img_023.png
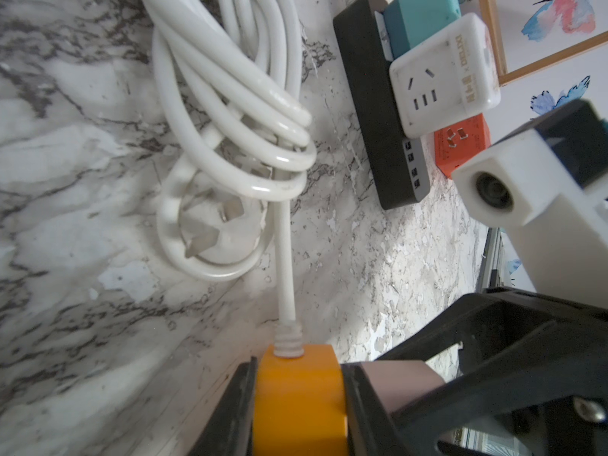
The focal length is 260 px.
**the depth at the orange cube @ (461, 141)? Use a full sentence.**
In camera coordinates, the orange cube @ (461, 141) has a depth of 34.9 centimeters.

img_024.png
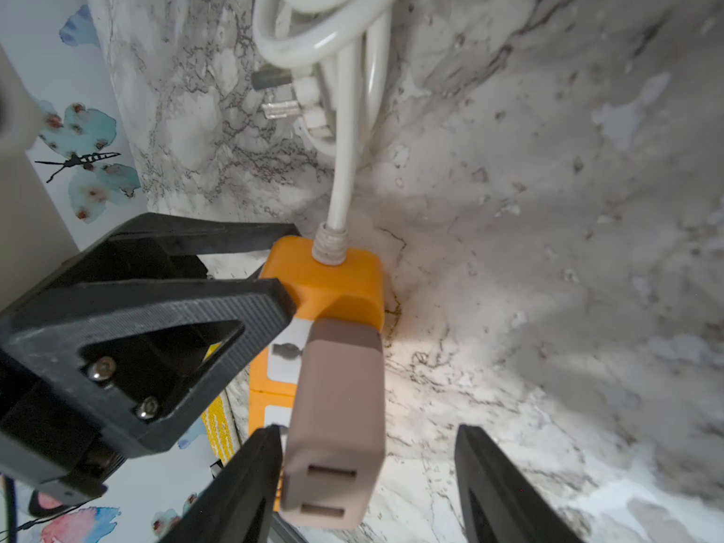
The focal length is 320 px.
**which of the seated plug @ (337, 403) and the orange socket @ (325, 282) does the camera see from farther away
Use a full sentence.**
Checking the seated plug @ (337, 403) against the orange socket @ (325, 282), the farther from the camera turns out to be the orange socket.

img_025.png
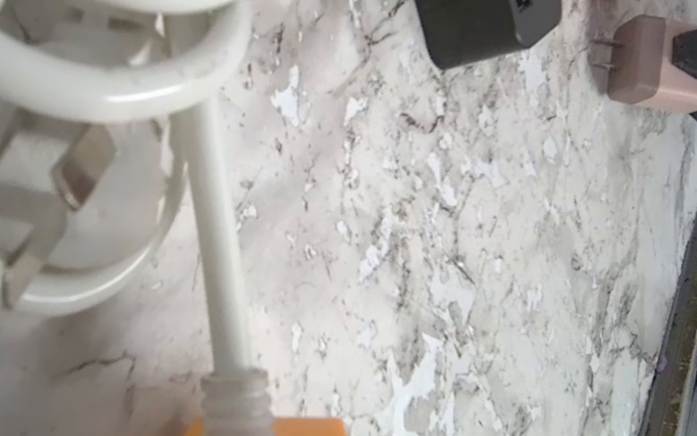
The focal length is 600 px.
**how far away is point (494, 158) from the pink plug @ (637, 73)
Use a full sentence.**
distance from the pink plug @ (637, 73) to point (494, 158) is roughly 13.8 centimeters

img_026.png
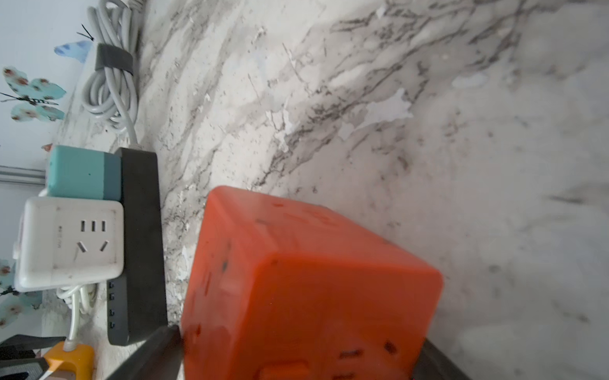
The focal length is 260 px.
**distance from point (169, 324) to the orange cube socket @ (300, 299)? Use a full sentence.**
Measured point to point, point (169, 324) and the orange cube socket @ (300, 299) are 20.7 centimeters apart.

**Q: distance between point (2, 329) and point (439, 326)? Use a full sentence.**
The real-world distance between point (2, 329) and point (439, 326) is approximately 88.6 centimeters.

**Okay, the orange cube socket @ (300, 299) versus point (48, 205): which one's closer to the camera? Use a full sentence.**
Measured from the camera, the closer of the orange cube socket @ (300, 299) and point (48, 205) is the orange cube socket @ (300, 299).

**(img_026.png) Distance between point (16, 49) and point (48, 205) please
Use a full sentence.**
Going straight from point (16, 49) to point (48, 205) covers 46.9 centimeters.

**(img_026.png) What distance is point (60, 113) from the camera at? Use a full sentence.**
The photo places point (60, 113) at a depth of 54.1 centimeters.

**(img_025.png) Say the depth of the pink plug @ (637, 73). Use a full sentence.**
The camera is separated from the pink plug @ (637, 73) by 33.8 centimeters.

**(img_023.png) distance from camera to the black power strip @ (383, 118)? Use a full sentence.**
The photo places the black power strip @ (383, 118) at a depth of 21.5 centimeters.

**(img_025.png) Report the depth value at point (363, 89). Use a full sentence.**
Seen from the camera, point (363, 89) lies at a depth of 18.3 centimeters.

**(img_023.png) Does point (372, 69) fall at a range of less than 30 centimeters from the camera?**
yes

